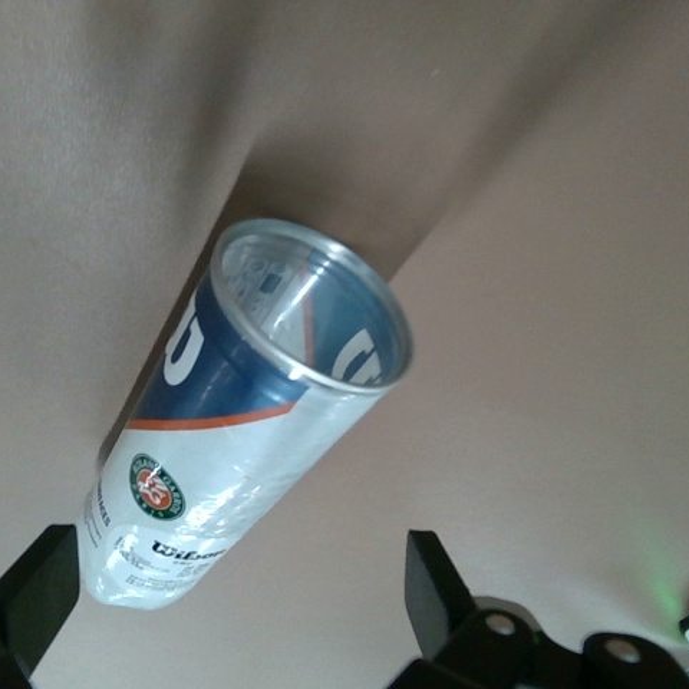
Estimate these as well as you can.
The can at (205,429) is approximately 6.7 centimeters in width.
